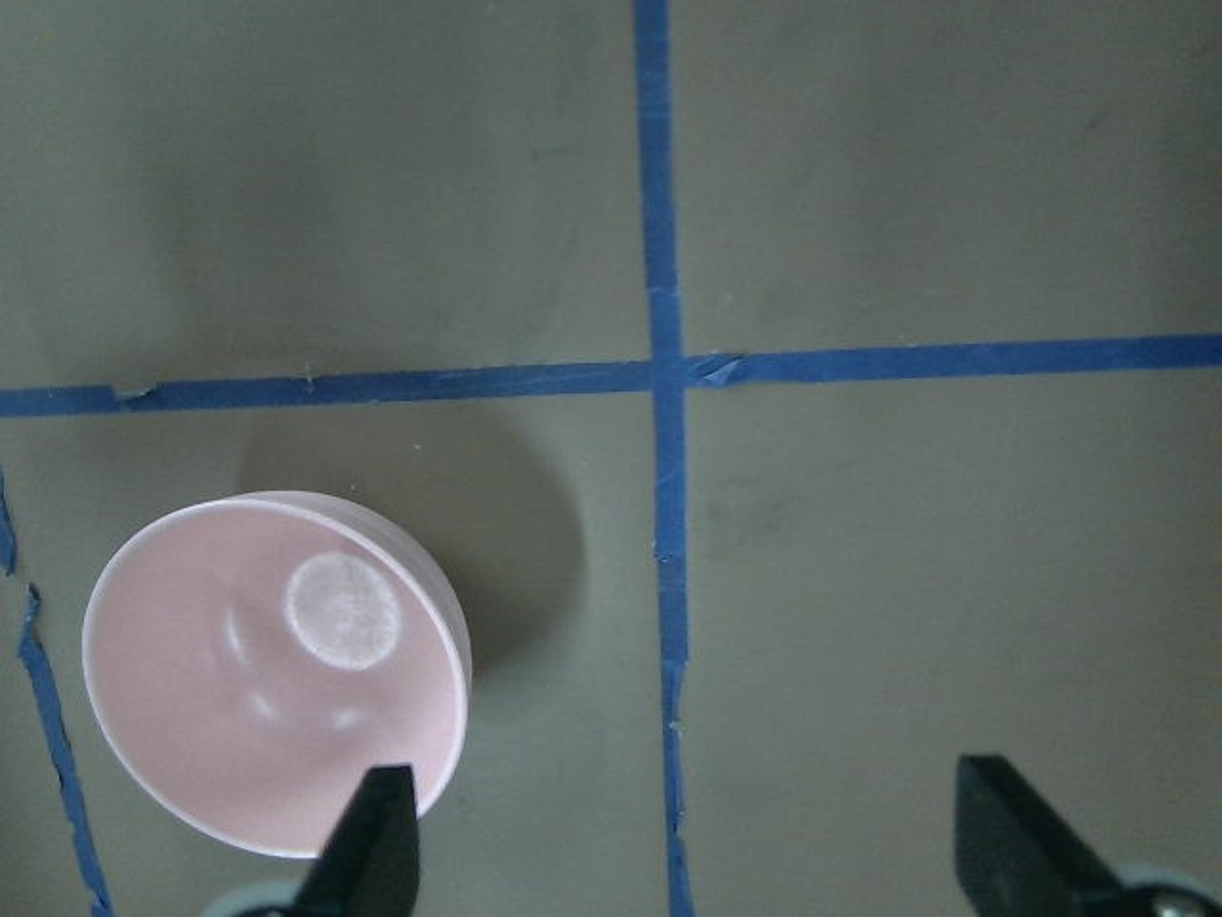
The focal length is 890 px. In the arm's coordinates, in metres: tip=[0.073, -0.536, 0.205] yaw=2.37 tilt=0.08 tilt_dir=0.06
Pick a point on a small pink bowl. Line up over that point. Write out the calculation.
Small pink bowl: at (277, 648)
Spot straight below the gripper: (675, 523)
Error right in the image ~ -0.173 m
Error up in the image ~ -0.056 m
Image right, in the arm's axes = (cos(yaw), sin(yaw)) = (cos(2.37), sin(2.37)) = (-0.717, 0.697)
Image up, in the arm's axes = (-sin(yaw), cos(yaw)) = (-0.697, -0.717)
Move = error right * image right + error up * image up = -0.173 * (-0.717, 0.697) + (-0.056) * (-0.697, -0.717) = (0.163, -0.080) m
Goal = tip + move = (0.073, -0.536) + (0.163, -0.080) = (0.236, -0.616) m
Distance to move = sqrt(0.163**2 + (-0.080)**2) = 0.182 m
Lined up to begin with (within 0.02 m)? 0.182 >= 0.02, so no
